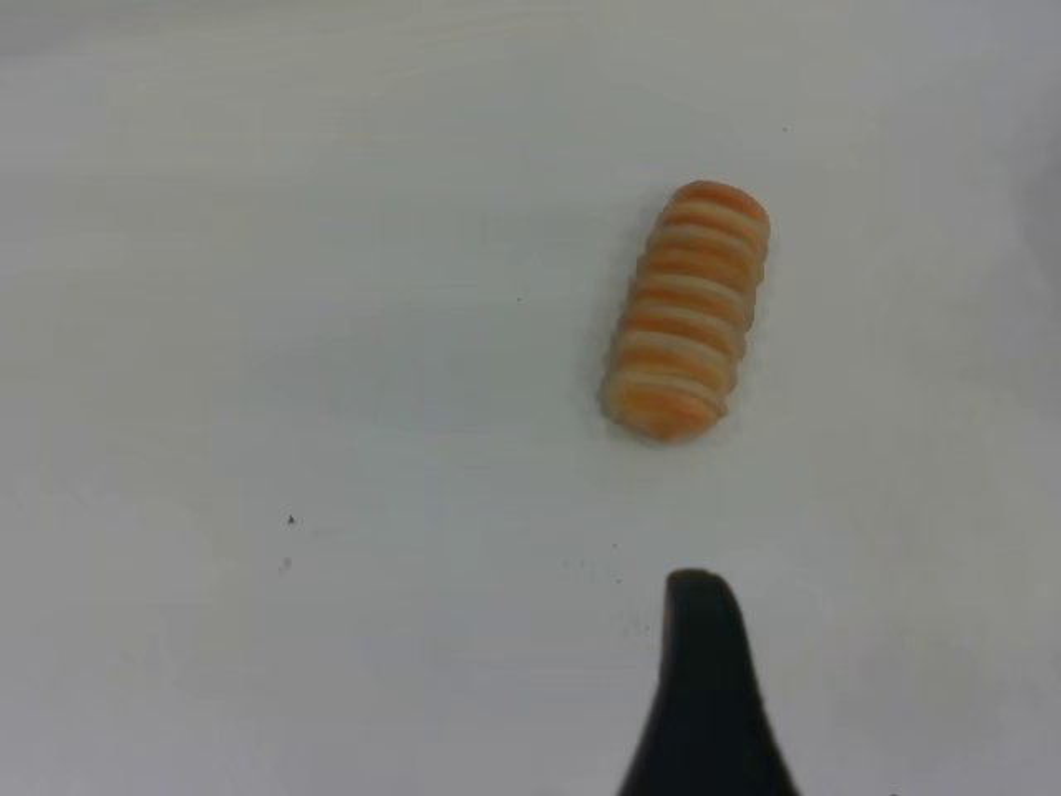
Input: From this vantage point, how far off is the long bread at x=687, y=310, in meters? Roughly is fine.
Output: 0.50 meters
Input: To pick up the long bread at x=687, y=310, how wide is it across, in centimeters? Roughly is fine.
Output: 7 centimeters
